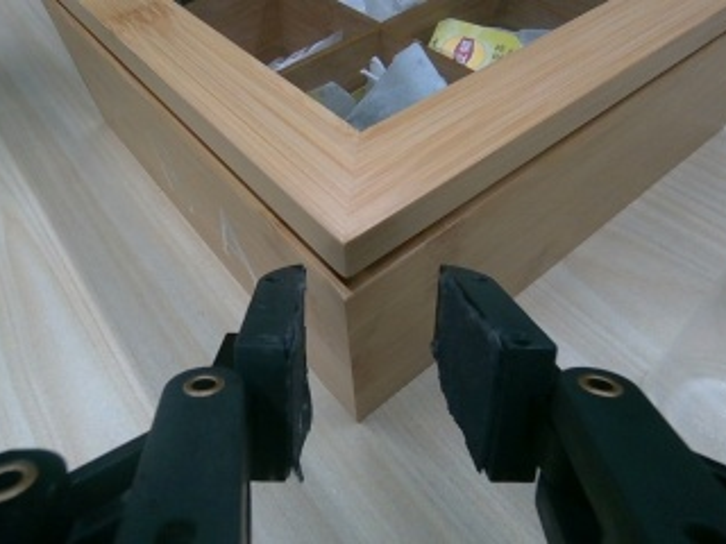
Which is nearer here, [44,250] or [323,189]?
[323,189]

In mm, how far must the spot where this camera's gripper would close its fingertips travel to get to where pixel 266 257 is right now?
37

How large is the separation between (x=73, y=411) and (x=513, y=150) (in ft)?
0.545

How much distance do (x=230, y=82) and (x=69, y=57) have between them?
271 mm

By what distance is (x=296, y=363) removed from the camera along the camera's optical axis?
0.075m

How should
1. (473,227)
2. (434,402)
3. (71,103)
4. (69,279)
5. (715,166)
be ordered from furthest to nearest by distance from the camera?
(71,103) > (715,166) > (69,279) > (434,402) > (473,227)

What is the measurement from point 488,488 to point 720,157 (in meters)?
0.192

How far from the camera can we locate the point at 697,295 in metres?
0.192

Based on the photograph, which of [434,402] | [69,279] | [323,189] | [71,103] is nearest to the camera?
[323,189]

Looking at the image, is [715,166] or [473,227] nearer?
[473,227]

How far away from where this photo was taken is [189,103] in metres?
0.122

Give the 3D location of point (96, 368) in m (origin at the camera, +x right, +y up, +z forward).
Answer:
(-0.100, -0.036, 0.178)

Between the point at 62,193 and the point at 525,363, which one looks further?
the point at 62,193

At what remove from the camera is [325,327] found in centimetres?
12.8

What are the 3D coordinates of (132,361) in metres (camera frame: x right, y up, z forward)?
(-0.087, -0.034, 0.179)

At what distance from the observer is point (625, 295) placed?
19.2 centimetres

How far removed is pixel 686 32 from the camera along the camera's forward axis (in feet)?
0.452

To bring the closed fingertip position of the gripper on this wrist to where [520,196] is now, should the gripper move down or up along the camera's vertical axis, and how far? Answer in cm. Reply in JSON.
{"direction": "up", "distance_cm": 2.6}

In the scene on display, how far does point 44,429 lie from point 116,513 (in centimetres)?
13.3

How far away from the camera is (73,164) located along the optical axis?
25.0cm

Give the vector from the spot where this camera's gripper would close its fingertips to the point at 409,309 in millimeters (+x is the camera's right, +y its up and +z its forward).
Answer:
(11, -3, 18)

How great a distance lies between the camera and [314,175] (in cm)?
10.3

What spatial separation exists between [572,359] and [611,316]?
2.5 centimetres

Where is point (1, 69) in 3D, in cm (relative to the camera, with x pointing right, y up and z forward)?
(-24.4, 13.7, 31.3)

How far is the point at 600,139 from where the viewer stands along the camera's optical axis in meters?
0.146

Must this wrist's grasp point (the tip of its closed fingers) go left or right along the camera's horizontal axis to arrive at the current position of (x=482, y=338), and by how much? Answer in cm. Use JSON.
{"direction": "right", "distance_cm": 1.7}

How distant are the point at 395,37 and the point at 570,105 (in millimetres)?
77
